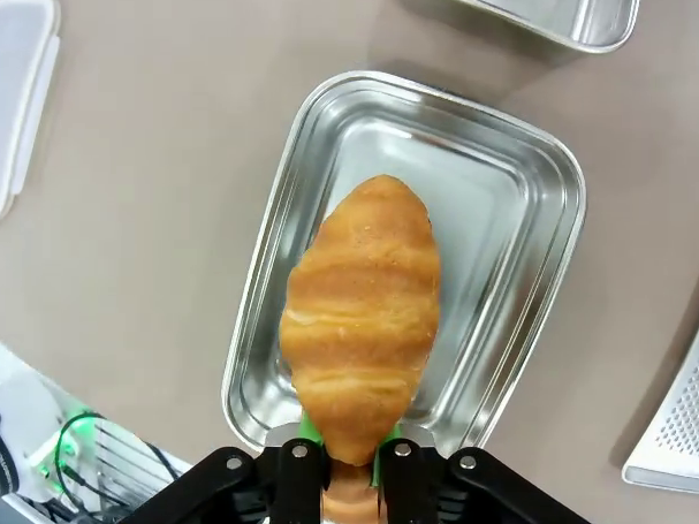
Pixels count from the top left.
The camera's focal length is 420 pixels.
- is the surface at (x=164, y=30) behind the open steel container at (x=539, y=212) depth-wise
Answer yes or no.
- yes
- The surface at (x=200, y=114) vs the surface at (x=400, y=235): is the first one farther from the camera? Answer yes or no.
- yes
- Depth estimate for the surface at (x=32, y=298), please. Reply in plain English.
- Relative to the camera, the surface at (x=32, y=298) sits at a depth of 274mm.
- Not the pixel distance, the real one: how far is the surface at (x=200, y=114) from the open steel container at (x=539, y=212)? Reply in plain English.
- The real-world distance between the surface at (x=200, y=114) and the open steel container at (x=539, y=212) is approximately 190mm.
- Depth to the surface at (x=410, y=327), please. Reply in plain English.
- From the look of it, the surface at (x=410, y=327) is 111mm from the camera.
